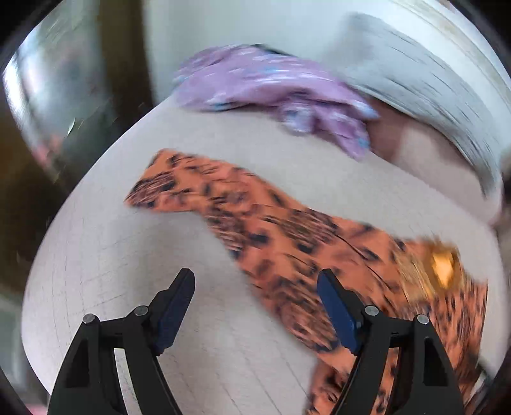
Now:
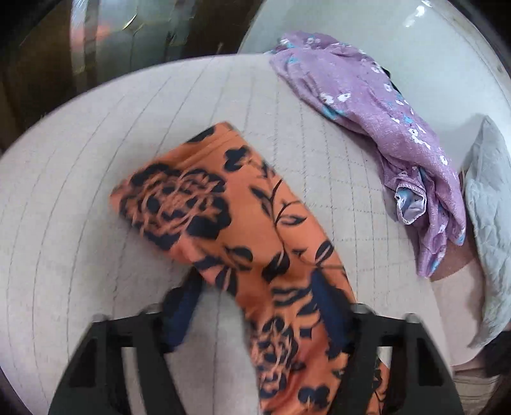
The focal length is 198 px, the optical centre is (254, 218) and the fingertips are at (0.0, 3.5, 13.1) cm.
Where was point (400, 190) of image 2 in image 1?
[285, 116]
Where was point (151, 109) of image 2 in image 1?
[123, 165]
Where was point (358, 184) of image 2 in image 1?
[256, 132]
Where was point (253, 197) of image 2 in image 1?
[189, 170]
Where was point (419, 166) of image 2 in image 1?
[292, 93]
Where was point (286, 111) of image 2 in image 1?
[193, 124]
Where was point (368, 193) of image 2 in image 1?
[267, 133]
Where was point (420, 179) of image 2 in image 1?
[299, 100]
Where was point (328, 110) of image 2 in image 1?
[215, 106]
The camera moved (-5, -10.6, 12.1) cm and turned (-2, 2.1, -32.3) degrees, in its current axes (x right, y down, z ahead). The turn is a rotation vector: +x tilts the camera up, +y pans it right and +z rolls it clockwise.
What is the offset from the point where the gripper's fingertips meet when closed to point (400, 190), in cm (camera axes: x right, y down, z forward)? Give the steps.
In image 1: (285, 116)
Lens distortion: too large to triangulate
Depth ≈ 21.7 cm
Right of the camera ≈ 20.3 cm
Down from the camera ≈ -4.0 cm
Offset = (right, down, depth) - fingertips = (20.3, -4.0, 21.7) - (0.0, 3.5, 13.1) = (20.3, -7.5, 8.6) cm
Would closing now pinch that exact spot? no
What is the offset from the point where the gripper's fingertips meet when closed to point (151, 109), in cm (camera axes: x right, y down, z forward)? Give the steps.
In image 1: (123, 165)
Lens distortion: too large to triangulate
Depth ≈ 13.9 cm
Right of the camera ≈ -9.2 cm
Down from the camera ≈ -9.8 cm
Offset = (right, down, depth) - fingertips = (-9.2, -9.8, 13.9) - (0.0, 3.5, 13.1) = (-9.2, -13.3, 0.8) cm
Would closing now pinch that exact spot? no
